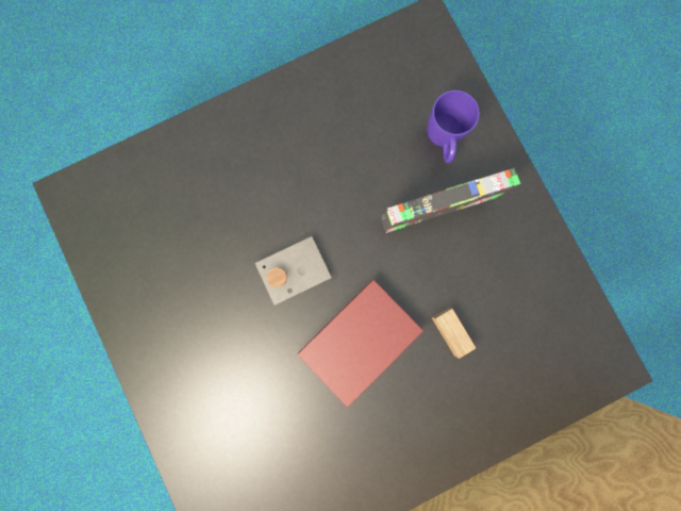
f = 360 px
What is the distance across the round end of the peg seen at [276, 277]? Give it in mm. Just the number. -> 32
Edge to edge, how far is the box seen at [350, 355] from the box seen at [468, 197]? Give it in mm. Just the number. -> 84
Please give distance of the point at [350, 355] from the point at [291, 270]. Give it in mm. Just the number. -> 169
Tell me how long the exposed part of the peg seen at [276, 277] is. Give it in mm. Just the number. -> 12
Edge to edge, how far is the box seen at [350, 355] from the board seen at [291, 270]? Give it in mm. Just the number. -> 51
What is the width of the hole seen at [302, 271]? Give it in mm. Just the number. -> 16
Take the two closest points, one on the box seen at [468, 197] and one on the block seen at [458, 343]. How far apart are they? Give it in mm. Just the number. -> 155
